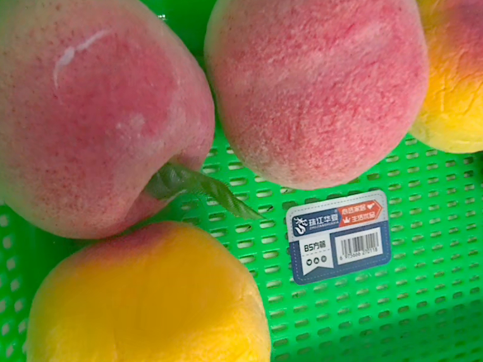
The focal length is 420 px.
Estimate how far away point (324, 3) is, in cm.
11.0
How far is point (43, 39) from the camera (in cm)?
9.3
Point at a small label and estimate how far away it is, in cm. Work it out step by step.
Pixel: (336, 230)
Edges: (332, 200), (347, 273)
Apparent span = sqrt((347 - 332)**2 + (273 - 200)**2) = 75 px
Actual span ~ 3.3 cm
Depth = focal length * actual span / apparent span = 420 * 3.3 / 75 = 18.5 cm
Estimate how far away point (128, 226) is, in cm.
13.2
